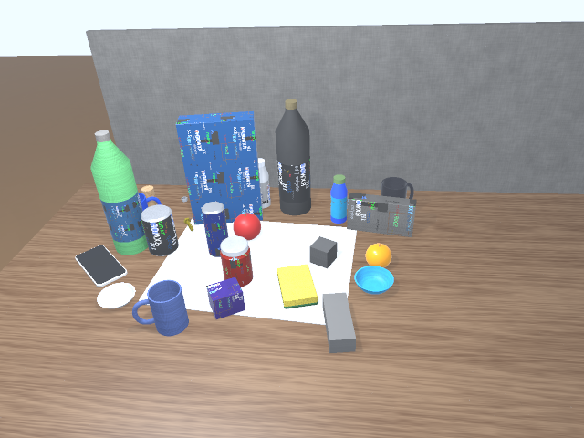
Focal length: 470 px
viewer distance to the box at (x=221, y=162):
119.2 centimetres.
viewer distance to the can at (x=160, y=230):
113.5 centimetres.
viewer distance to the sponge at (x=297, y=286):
102.9 centimetres.
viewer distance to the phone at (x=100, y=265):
114.8 centimetres.
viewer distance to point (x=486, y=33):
138.5 centimetres.
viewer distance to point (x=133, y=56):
154.3 centimetres.
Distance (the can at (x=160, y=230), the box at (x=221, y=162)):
22.5 centimetres.
